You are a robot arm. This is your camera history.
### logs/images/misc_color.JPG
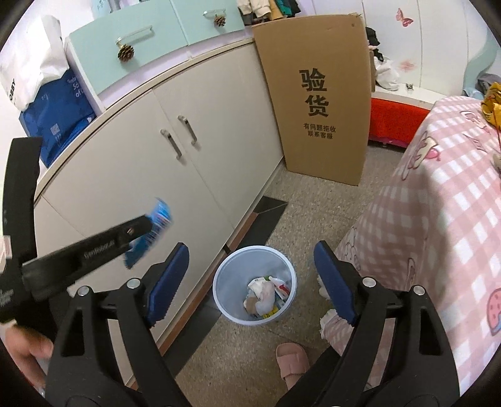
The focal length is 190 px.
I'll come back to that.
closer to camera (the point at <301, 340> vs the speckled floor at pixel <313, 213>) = point at <301, 340>
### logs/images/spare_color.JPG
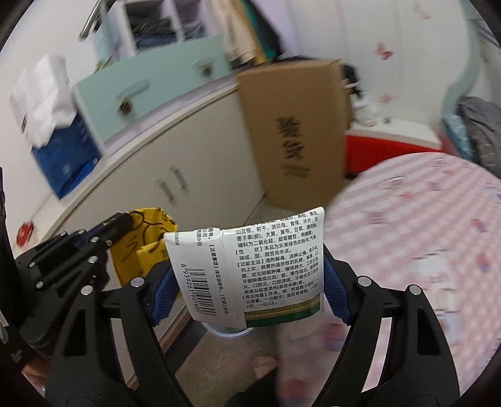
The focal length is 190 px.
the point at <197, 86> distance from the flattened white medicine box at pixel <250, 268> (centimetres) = 87
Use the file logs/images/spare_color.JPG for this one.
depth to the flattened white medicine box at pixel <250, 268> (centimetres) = 8
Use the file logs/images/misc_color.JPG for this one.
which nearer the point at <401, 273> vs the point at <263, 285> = point at <401, 273>
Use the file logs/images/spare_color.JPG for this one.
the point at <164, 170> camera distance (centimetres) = 61
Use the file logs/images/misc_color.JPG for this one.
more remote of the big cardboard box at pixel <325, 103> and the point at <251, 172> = point at <251, 172>
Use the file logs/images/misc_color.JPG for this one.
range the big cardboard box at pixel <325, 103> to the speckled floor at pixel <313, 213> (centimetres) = 51
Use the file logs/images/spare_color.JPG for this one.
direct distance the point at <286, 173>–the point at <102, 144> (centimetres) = 87
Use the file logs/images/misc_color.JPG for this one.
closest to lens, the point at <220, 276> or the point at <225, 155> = point at <220, 276>
